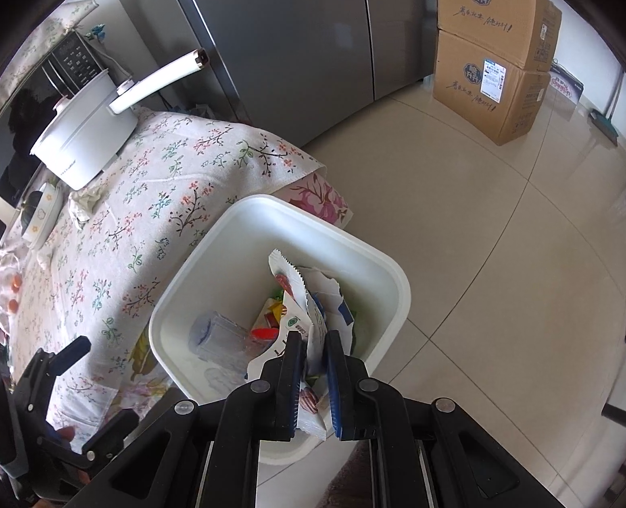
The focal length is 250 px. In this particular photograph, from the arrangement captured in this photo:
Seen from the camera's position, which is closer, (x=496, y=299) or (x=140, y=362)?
(x=140, y=362)

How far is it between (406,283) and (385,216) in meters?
0.35

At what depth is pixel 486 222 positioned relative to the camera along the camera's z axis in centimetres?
48.8

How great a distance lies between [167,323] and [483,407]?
0.56 metres

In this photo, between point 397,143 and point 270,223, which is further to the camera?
point 397,143

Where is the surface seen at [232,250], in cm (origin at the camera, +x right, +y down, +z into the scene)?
(-10.1, -0.6, 30.1)

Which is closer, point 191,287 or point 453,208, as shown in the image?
point 191,287

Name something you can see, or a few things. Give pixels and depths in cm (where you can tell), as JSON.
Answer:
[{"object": "bowl", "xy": [40, 216]}, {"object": "bin", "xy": [393, 273], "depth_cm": 21.2}, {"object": "white nut packet", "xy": [297, 301]}, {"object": "steel fridge", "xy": [292, 52]}]

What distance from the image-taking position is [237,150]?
0.25m

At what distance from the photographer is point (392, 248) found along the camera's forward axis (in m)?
0.50

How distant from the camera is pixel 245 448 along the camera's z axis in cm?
4.7

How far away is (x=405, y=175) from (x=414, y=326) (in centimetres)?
36.7

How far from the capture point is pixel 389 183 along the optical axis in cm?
57.0

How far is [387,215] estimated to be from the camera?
535 millimetres

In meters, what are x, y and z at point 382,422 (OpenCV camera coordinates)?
(0.020, 0.047, 0.057)

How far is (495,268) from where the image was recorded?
17.37 inches

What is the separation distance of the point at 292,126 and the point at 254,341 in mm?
477

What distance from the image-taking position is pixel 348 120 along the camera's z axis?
2.288 ft
